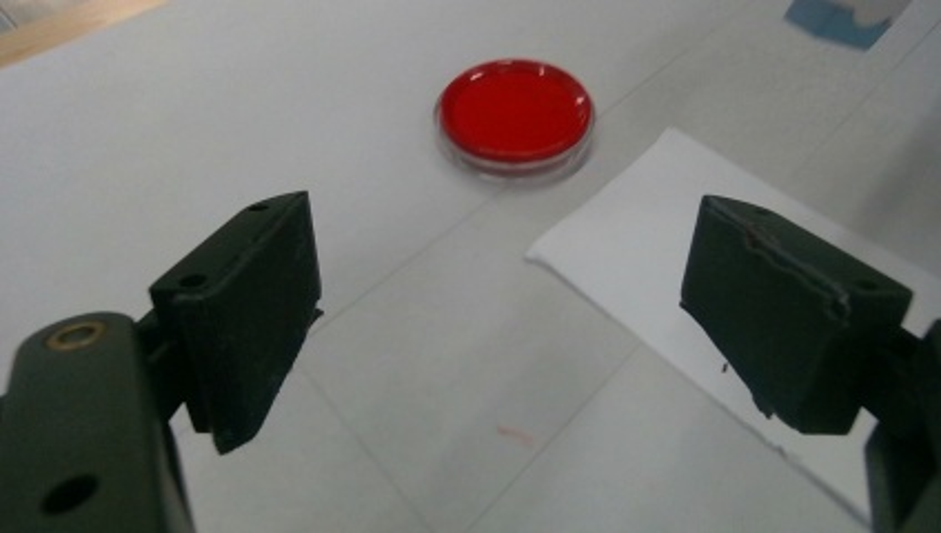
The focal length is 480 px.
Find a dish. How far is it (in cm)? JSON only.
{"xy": [513, 109], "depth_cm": 23.9}
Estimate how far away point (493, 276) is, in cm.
20.0
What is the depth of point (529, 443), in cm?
16.3
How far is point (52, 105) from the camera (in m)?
0.276
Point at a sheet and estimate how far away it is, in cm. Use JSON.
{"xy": [642, 243], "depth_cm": 20.7}
